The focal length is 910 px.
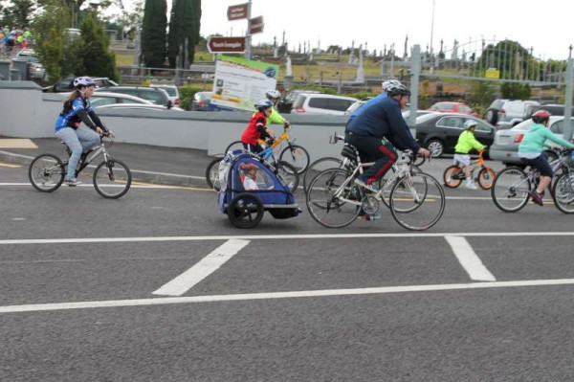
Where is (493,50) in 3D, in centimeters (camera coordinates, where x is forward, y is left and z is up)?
(2138, -482, 329)

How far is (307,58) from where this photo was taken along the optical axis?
76.2 metres

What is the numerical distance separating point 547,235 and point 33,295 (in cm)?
696

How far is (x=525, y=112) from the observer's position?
114ft

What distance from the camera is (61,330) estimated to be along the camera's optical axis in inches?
245

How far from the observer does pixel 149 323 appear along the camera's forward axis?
6496 mm

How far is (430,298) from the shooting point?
7586mm

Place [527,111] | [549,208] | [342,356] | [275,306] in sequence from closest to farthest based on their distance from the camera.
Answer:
[342,356] → [275,306] → [549,208] → [527,111]

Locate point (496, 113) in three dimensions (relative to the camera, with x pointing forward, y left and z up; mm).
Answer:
(35562, -8136, 3016)

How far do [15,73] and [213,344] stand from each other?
25.3 meters

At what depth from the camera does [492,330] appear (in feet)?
21.6

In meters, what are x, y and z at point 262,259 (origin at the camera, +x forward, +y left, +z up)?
(9.10, 0.24, -0.69)

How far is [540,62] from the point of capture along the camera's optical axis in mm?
21609

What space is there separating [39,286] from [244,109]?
1407 cm

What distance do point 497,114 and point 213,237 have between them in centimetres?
2717

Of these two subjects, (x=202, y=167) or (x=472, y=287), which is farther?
(x=202, y=167)

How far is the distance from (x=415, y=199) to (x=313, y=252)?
2.54 meters

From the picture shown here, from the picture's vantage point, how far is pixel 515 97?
45.3m

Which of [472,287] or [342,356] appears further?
[472,287]

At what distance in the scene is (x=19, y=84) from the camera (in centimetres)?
2142

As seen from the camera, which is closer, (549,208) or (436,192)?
(436,192)

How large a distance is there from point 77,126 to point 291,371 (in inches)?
354

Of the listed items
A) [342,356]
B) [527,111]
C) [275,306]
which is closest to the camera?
[342,356]
